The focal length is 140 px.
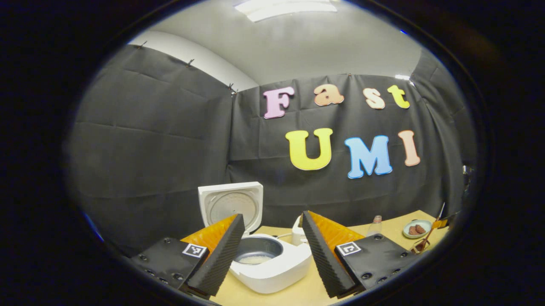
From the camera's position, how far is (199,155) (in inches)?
36.34

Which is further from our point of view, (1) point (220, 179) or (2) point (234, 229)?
(1) point (220, 179)

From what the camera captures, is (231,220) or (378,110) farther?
(378,110)

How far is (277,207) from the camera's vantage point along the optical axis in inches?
37.07

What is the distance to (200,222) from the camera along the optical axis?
2.561ft

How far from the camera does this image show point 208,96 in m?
1.059

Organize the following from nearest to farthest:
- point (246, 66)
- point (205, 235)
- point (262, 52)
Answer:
point (205, 235) < point (262, 52) < point (246, 66)

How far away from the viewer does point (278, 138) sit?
1.060 metres

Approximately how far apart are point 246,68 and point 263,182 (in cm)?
277.8

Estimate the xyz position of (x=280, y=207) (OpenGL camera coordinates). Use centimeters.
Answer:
(5.1, -43.7, -93.5)

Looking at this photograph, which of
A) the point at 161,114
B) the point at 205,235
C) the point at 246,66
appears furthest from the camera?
the point at 246,66

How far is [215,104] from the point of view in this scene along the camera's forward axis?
1.136 metres

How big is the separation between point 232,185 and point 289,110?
2.921ft

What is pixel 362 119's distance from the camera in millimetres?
829

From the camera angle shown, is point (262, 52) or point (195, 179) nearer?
point (195, 179)

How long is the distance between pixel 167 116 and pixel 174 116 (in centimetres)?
6.2

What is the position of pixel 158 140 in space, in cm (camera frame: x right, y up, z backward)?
(-71.0, 10.0, -61.3)

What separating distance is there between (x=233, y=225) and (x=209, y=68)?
245.2cm

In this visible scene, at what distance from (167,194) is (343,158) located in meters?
1.181

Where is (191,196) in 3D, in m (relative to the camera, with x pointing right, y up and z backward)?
(-0.570, -0.328, -0.782)

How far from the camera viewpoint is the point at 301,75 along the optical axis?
240.0 centimetres

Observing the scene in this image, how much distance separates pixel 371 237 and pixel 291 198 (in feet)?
2.977

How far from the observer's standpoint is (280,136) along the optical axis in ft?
3.468
